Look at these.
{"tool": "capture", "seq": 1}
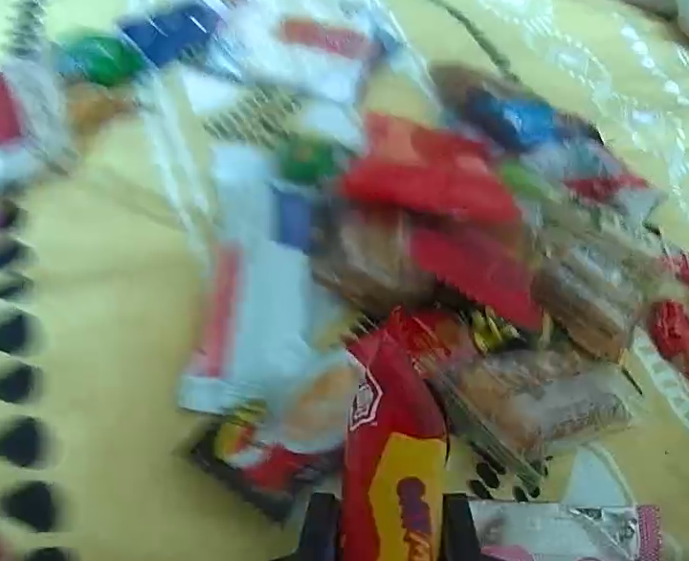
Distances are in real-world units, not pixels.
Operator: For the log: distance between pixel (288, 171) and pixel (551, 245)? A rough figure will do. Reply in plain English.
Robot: I'd say 112 mm.
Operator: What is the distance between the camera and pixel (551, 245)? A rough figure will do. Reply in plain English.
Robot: That's 234 mm.
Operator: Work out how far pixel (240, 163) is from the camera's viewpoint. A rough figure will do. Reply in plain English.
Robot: 242 mm from the camera.
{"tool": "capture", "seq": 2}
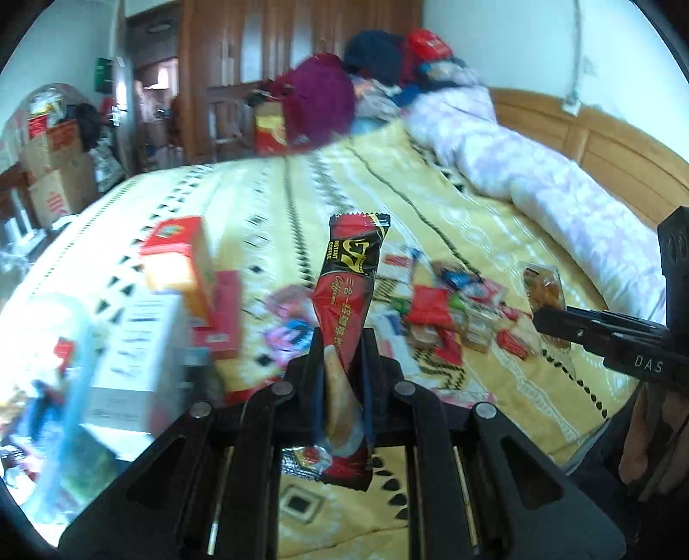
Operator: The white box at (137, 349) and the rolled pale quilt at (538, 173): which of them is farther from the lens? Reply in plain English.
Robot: The rolled pale quilt is further.
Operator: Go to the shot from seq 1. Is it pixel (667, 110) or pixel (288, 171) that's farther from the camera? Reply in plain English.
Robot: My answer is pixel (667, 110).
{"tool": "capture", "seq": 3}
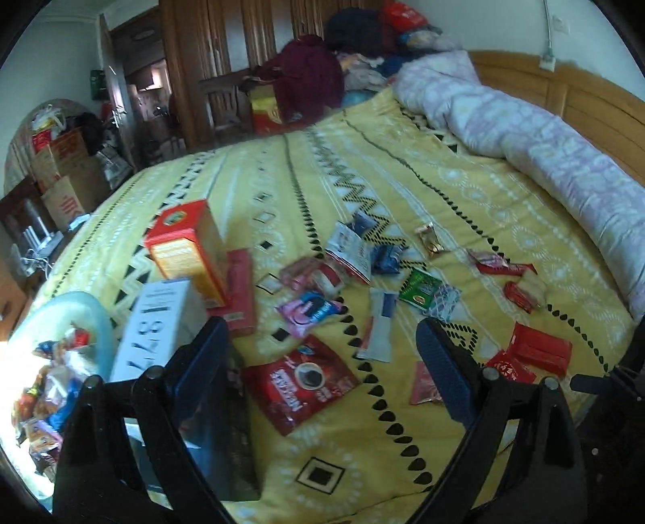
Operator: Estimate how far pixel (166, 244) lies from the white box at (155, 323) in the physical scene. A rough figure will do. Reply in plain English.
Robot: I'd say 106 mm.
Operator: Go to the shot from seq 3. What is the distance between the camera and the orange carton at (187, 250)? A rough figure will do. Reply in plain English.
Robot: 260 mm or so.
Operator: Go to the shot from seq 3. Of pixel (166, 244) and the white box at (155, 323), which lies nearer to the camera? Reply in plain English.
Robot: the white box at (155, 323)
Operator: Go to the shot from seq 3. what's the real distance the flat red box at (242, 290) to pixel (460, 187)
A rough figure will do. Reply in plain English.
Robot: That's roughly 568 mm.
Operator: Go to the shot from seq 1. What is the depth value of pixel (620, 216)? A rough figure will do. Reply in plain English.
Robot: Somewhere near 276 mm.
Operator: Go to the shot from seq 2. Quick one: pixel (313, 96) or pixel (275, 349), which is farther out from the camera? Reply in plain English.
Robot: That's pixel (313, 96).
